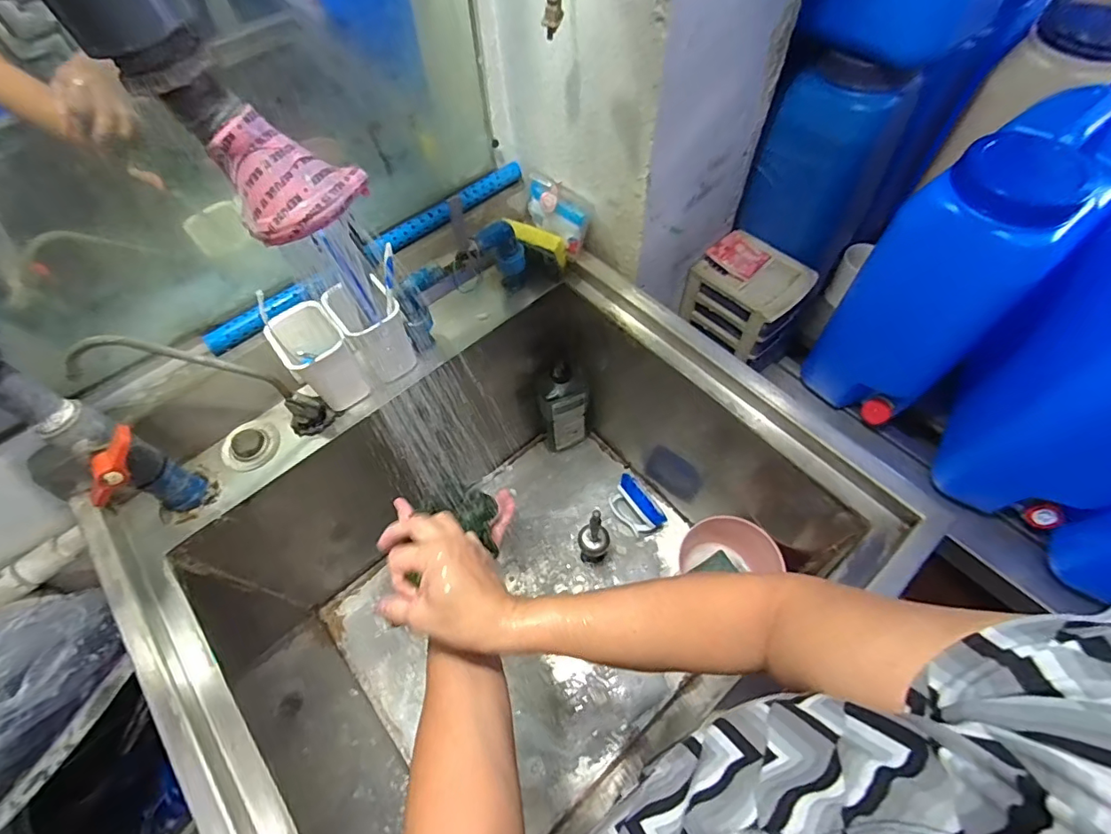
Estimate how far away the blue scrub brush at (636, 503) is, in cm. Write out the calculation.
Opposite edges: (620, 477), (662, 527)
Actual size parallel to the image plane ~ 12.5 cm
Size in the image = sqrt((662 - 620)**2 + (527 - 477)**2) = 65 px
Focal length ~ 510 px
Distance = focal length * actual size / size in the image = 510 * 12.5 / 65 = 98.1 cm
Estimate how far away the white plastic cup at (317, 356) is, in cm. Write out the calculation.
Opposite edges: (286, 310), (351, 406)
Actual size parallel to the image plane ~ 14.4 cm
Size in the image = sqrt((351 - 286)**2 + (406 - 310)**2) = 116 px
Distance = focal length * actual size / size in the image = 510 * 14.4 / 116 = 63.3 cm
